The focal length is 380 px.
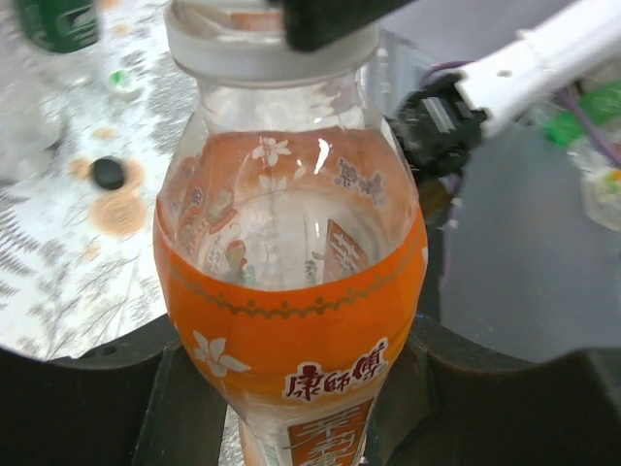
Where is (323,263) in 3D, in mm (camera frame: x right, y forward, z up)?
(3, 64, -4)

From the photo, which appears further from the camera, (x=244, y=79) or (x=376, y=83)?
(x=376, y=83)

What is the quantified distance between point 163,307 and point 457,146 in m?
0.31

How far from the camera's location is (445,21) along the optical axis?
0.60m

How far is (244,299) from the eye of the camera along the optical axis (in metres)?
0.06

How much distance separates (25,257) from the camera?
30.4 cm

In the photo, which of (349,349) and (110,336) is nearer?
(349,349)

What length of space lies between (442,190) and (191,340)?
19.28 inches

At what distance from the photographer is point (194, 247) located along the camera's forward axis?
6.7 cm

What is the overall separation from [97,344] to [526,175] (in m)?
0.64

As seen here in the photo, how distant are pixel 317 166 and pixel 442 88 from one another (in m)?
0.35

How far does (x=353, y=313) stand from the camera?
0.07 m

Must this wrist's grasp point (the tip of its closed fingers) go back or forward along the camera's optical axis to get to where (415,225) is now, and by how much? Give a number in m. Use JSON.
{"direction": "back", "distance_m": 0.073}

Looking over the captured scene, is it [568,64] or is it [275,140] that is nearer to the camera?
[275,140]

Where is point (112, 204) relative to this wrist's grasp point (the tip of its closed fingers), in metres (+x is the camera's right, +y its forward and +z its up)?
(-0.174, 0.198, 0.048)

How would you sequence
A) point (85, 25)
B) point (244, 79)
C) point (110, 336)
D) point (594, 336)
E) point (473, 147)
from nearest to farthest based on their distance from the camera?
point (244, 79) → point (110, 336) → point (85, 25) → point (473, 147) → point (594, 336)

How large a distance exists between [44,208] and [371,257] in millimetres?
349

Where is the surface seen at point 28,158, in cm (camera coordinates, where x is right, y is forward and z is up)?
(-24.4, 33.5, 6.9)

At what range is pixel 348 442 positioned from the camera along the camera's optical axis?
0.336 ft

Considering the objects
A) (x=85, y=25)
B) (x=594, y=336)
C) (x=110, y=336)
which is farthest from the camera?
(x=594, y=336)

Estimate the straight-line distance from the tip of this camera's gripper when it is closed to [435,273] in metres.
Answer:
0.35

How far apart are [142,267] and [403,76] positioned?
485 mm

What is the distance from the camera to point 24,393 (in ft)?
0.13

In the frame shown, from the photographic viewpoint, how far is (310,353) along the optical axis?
0.07 metres

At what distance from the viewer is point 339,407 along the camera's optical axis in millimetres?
79

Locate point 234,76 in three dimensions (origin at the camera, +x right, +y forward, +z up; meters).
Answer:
(-0.011, 0.060, 0.025)

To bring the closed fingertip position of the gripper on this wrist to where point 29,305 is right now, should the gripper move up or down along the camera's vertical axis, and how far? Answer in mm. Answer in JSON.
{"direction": "down", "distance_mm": 35}
